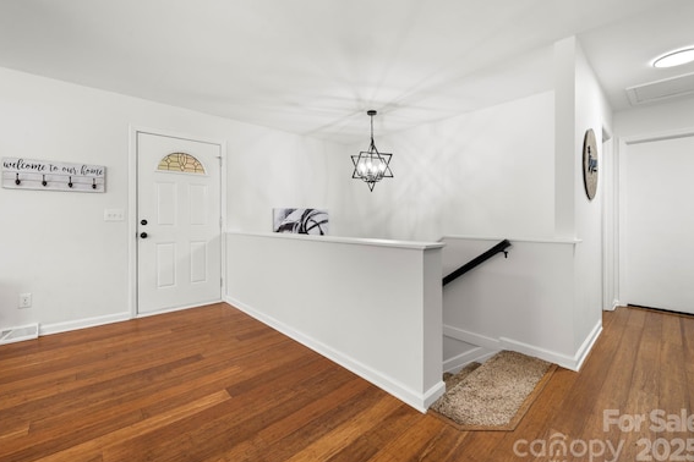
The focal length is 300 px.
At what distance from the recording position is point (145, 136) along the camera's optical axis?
3.29 m

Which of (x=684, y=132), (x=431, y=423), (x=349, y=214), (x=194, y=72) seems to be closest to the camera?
(x=431, y=423)

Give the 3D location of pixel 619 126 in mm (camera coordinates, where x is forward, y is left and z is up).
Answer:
(3886, -3484, 1350)

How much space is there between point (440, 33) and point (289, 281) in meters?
2.42

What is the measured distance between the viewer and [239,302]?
3705 mm

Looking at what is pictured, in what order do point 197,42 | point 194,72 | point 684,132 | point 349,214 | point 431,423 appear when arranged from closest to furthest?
point 431,423
point 197,42
point 194,72
point 684,132
point 349,214

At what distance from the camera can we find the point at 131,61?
2488mm

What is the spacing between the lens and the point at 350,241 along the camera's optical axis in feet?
7.20

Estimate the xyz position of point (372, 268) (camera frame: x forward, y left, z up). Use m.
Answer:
(2.07, -0.17, -0.25)

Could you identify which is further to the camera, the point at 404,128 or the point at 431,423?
the point at 404,128

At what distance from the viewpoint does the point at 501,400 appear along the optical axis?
6.21 feet

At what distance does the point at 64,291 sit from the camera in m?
2.88

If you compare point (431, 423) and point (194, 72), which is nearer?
point (431, 423)

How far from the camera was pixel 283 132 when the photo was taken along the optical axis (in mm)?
4604

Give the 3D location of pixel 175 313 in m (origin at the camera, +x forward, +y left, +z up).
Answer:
(3.47, 2.03, -0.97)

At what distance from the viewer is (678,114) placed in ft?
11.5

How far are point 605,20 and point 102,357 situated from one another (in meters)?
4.54

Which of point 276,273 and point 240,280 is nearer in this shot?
point 276,273

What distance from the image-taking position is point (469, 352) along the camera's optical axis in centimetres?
290

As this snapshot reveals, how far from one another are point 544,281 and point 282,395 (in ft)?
7.03

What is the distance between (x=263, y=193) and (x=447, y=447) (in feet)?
12.2

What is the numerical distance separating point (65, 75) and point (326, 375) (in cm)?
361

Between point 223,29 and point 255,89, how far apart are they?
3.32ft
